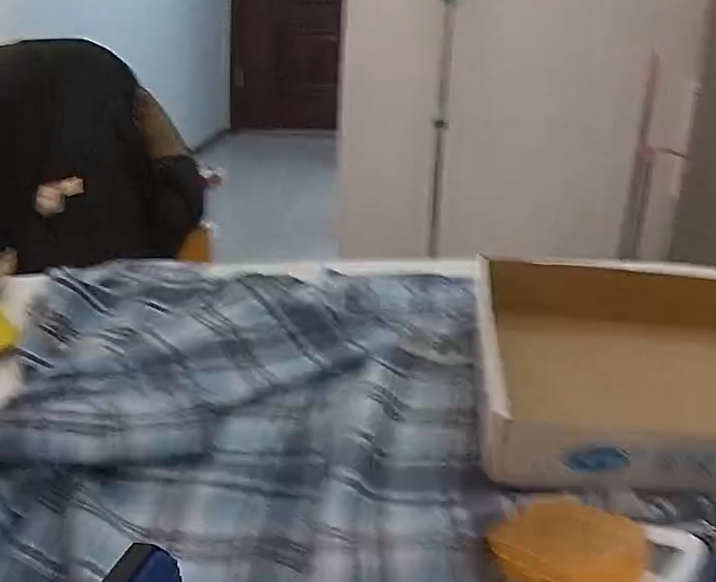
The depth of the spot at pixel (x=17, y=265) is 1.32 m.
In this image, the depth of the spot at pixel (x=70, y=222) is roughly 1.30 m.
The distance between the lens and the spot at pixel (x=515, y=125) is 1.61 m.
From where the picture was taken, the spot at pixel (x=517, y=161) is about 1.64 m away.
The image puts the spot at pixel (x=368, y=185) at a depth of 1.74 m.
